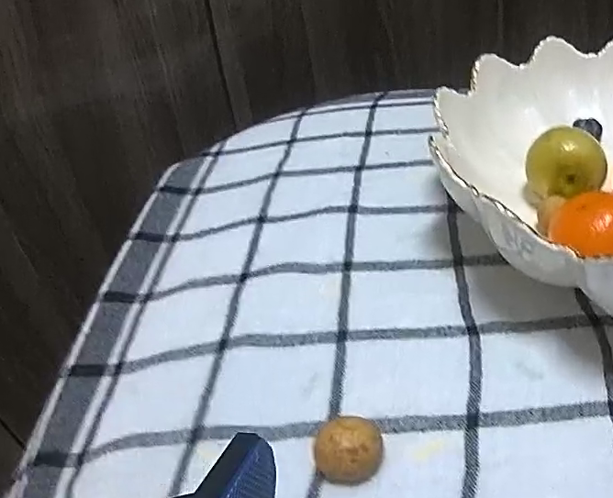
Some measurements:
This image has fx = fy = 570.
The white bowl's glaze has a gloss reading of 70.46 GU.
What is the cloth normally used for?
It is used to cover and protect a table.
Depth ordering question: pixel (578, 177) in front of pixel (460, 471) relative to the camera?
No
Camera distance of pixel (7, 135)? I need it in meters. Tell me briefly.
Measured from the camera, pixel (7, 135) is 0.472 m away.
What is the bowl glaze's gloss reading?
70.46 GU
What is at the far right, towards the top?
A white bowl holding fruit
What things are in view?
Scalloped bowl, green fruit, orange fruit, small tan round fruit, checked cloth, dark blue gripper tip
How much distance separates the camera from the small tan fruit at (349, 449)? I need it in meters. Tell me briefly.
The distance from the camera to the small tan fruit at (349, 449) is 0.200 m.
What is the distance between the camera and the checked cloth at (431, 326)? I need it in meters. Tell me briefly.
The distance between the lens and the checked cloth at (431, 326) is 0.267 m.
